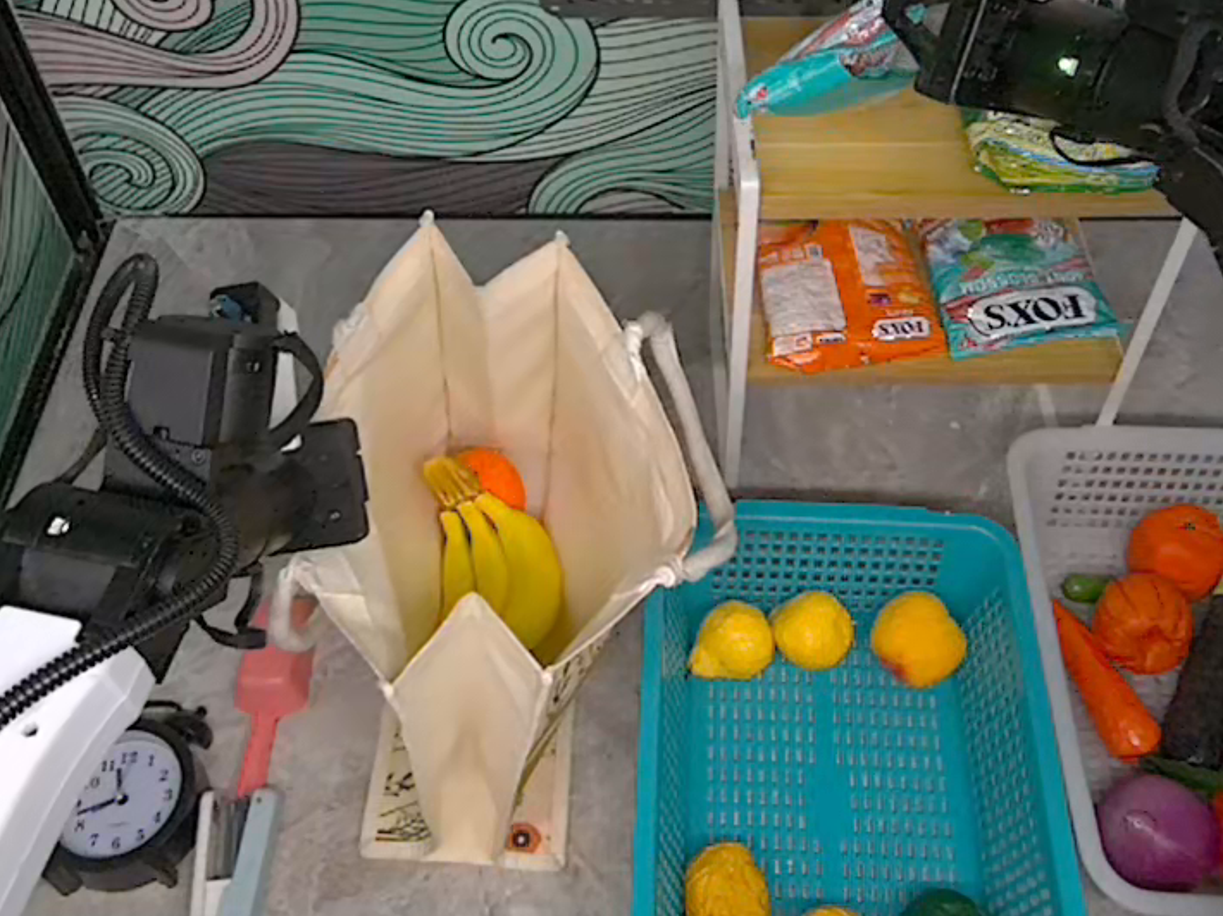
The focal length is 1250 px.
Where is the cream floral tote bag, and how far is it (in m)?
(534, 455), 1.043 m
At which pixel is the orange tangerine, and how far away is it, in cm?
(491, 470), 98.2 cm
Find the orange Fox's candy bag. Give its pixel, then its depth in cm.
(832, 295), 93.6 cm
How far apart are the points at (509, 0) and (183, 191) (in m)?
0.413
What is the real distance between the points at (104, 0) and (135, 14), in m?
0.027
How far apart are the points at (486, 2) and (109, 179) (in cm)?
43.9
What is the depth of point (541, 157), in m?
1.202
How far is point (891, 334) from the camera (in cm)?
91.6
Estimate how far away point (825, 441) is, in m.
1.075
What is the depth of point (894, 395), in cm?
110.2
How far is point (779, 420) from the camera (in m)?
1.089
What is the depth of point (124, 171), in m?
1.233
